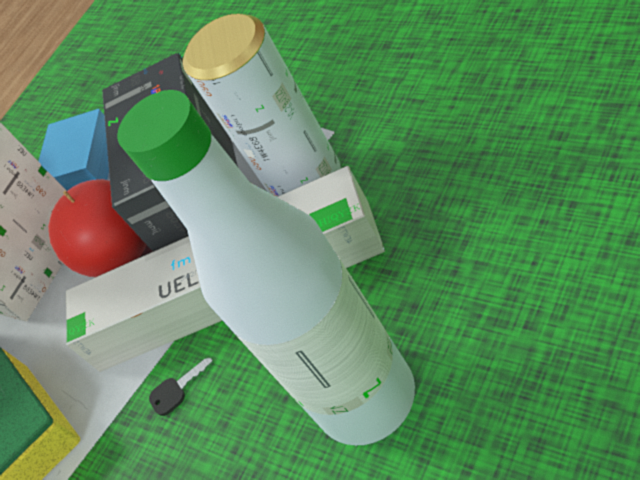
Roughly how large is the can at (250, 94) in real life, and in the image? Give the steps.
Real size ~ 11.8 cm
Endpoints: (210, 22), (301, 185)
Size in pixels = sqrt((301 - 210)**2 + (185 - 22)**2) = 187 px
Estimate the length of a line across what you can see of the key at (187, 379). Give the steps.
Real size ~ 4.6 cm
Endpoints: (153, 407), (212, 360)
Size in pixels = sqrt((212 - 153)**2 + (407 - 360)**2) = 75 px
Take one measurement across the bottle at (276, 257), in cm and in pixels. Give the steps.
Real size ~ 5.8 cm
Endpoints: (216, 311), (315, 222)
Size in pixels = sqrt((315 - 216)**2 + (311 - 222)**2) = 133 px
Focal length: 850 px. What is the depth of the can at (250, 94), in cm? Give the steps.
Distance from the camera = focal length * real size / size in pixels = 850 * 11.8 / 187 = 53.6 cm
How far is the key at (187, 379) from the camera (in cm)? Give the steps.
Distance from the camera = focal length * real size / size in pixels = 850 * 4.6 / 75 = 52.1 cm
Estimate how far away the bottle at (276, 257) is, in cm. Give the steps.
Distance from the camera = focal length * real size / size in pixels = 850 * 5.8 / 133 = 37.1 cm
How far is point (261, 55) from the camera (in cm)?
48.8
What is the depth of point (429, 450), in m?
0.447
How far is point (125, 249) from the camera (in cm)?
57.9
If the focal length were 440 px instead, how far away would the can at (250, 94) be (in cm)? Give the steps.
Distance from the camera = focal length * real size / size in pixels = 440 * 11.8 / 187 = 27.8 cm
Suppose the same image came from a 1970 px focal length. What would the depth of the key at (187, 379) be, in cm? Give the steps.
Distance from the camera = focal length * real size / size in pixels = 1970 * 4.6 / 75 = 120.8 cm
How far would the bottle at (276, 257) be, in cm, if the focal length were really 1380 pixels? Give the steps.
Distance from the camera = focal length * real size / size in pixels = 1380 * 5.8 / 133 = 60.2 cm
